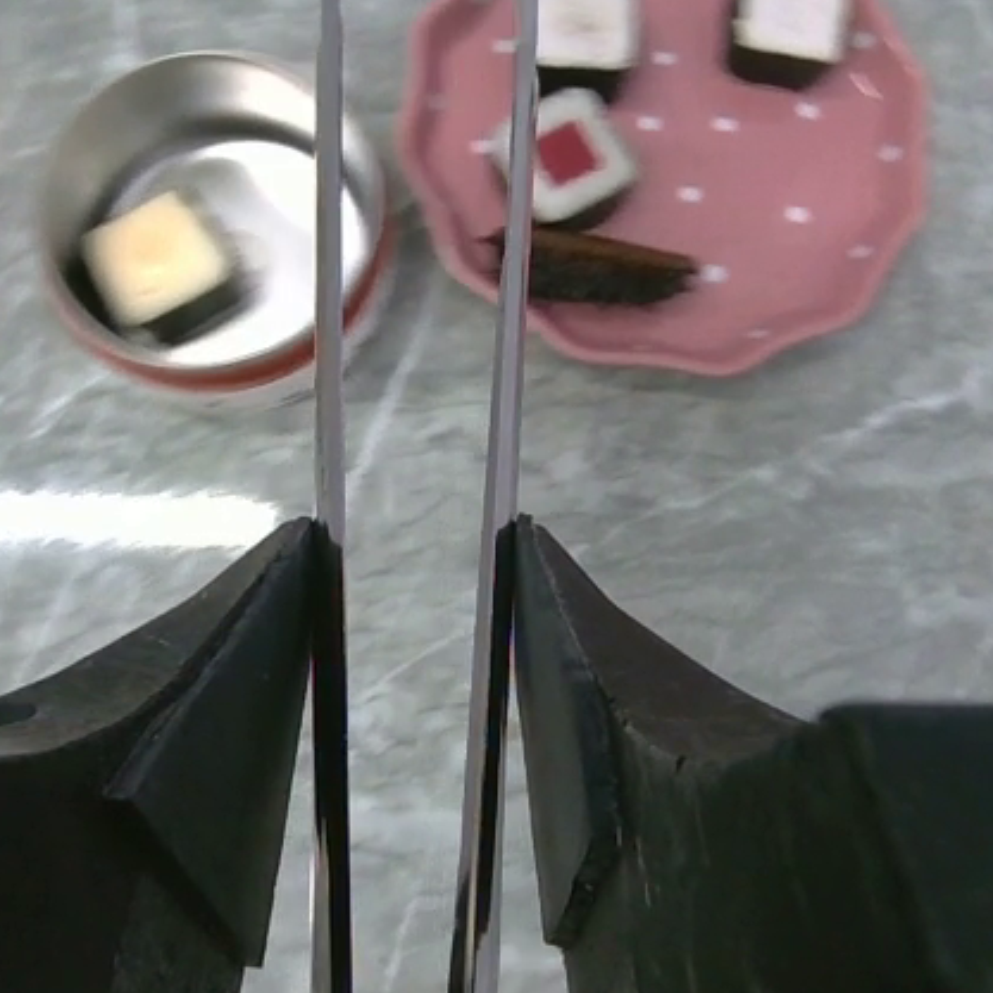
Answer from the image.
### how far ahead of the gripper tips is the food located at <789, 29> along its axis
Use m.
0.252 m.

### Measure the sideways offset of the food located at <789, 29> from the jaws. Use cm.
13.0 cm right.

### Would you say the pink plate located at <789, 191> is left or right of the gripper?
Right.

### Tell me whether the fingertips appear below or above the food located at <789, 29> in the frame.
Below.

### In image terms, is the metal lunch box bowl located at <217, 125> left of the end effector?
Yes.

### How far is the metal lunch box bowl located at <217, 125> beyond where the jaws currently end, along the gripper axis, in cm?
22.0 cm.

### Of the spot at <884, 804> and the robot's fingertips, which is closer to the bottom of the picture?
The spot at <884, 804>.

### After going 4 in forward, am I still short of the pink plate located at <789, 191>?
Yes.

